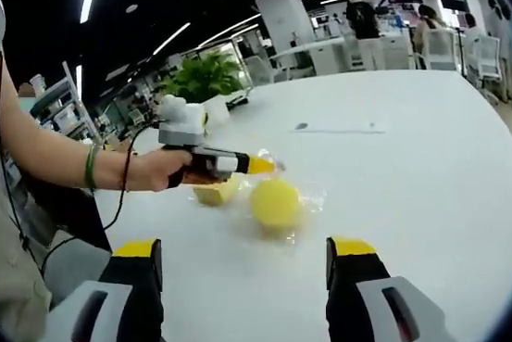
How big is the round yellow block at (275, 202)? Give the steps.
True size ≈ 8.2 cm
Endpoints: (275, 179), (275, 228)
Size in pixels = 228 - 179 = 49 px
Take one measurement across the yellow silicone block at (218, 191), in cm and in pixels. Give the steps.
True size ≈ 9.9 cm
Endpoints: (197, 198), (238, 186)
Size in pixels = √((238 - 197)² + (198 - 186)²) = 43 px
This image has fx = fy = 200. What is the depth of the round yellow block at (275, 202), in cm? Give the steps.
Depth = focal length × true size / size in pixels = 200 × 8.2 / 49 = 33.5 cm
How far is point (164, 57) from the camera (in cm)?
527.7
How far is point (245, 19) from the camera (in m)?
4.662
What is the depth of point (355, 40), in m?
2.094
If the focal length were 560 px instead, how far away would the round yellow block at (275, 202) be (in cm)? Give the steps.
Depth = focal length × true size / size in pixels = 560 × 8.2 / 49 = 93.7 cm
